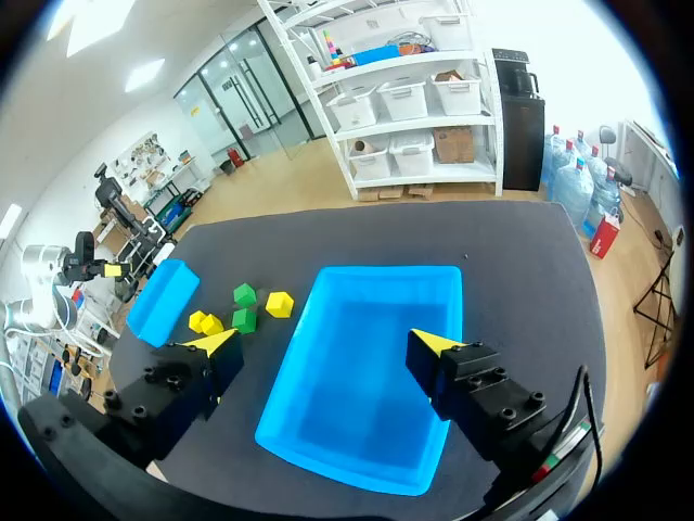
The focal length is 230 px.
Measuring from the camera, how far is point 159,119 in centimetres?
315.8

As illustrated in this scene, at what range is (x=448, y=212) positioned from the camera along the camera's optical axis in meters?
0.369

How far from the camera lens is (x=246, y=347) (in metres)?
0.341

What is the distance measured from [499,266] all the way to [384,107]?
4.846 ft

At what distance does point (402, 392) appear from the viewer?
0.703 ft

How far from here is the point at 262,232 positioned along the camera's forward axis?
0.555m

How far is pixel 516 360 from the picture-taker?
17.9 cm

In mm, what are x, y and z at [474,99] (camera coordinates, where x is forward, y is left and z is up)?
(875, -781, 856)

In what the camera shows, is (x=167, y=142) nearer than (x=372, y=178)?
No

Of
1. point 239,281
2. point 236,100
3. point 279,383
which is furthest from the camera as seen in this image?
point 236,100

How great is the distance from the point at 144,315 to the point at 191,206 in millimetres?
4019

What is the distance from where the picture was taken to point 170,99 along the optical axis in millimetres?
3175

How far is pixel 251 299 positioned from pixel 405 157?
1.318 m

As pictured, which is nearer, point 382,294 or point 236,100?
point 382,294

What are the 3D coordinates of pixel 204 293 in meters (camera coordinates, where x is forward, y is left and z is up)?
(0.492, 0.315, -0.098)

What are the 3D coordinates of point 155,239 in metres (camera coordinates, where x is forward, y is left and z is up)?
(2.570, 2.557, 0.204)

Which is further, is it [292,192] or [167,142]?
[167,142]

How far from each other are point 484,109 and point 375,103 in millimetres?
719

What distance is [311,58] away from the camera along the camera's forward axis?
3.660 ft

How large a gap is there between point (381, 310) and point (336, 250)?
0.515ft

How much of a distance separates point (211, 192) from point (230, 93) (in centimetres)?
187.3

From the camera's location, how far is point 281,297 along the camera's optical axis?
0.347 m

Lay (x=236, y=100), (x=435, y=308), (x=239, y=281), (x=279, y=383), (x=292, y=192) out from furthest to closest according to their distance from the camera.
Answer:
(x=236, y=100)
(x=292, y=192)
(x=239, y=281)
(x=435, y=308)
(x=279, y=383)
